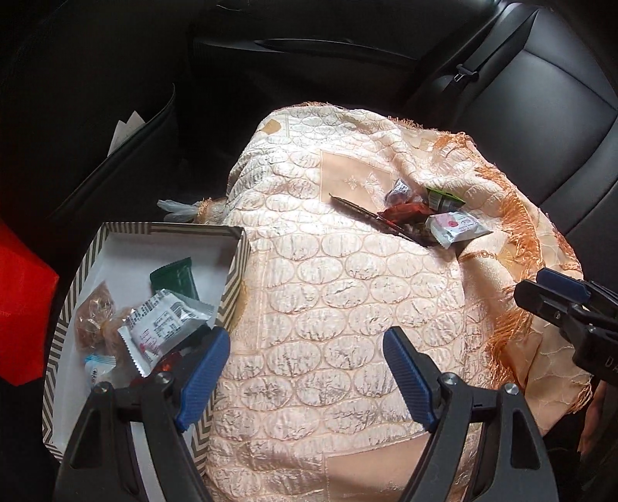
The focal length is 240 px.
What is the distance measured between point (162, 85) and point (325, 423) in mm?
588

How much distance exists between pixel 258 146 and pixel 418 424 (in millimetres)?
426

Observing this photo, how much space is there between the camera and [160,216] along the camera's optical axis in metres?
0.437

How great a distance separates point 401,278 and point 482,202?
0.617ft

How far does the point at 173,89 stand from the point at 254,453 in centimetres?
64.3

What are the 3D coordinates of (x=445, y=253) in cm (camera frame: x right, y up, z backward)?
(16.9, 1.3, -24.7)

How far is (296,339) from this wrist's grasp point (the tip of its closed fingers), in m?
0.066

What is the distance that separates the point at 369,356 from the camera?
0.183m

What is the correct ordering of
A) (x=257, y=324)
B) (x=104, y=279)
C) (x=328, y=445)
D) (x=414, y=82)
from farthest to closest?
(x=414, y=82) → (x=104, y=279) → (x=257, y=324) → (x=328, y=445)

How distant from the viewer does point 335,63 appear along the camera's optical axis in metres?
0.418

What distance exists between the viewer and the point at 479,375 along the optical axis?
172 millimetres

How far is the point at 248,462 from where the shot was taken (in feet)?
0.435

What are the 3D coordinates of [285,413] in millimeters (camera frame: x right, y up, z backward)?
(-15, -115, -157)

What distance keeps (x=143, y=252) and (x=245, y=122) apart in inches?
20.28

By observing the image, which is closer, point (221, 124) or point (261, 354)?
point (261, 354)

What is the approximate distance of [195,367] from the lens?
3.03 inches

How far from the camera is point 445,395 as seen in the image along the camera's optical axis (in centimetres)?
6.2

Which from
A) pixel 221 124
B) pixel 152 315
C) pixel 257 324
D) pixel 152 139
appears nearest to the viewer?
pixel 152 315

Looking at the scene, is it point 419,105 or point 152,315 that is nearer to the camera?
point 152,315

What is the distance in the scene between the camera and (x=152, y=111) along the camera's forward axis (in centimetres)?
30.3

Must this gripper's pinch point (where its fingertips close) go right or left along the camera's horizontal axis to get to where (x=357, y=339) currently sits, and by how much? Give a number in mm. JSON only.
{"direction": "right", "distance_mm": 45}

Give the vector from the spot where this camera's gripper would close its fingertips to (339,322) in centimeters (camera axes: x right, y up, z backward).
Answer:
(3.0, -1.5, -6.7)

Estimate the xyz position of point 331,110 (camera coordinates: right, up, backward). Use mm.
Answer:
(59, 336, -434)

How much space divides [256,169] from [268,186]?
0.143 ft

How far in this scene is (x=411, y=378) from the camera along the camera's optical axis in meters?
0.076

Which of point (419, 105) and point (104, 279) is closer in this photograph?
point (104, 279)

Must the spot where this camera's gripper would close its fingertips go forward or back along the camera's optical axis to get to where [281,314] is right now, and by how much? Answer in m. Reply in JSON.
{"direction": "forward", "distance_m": 0.072}
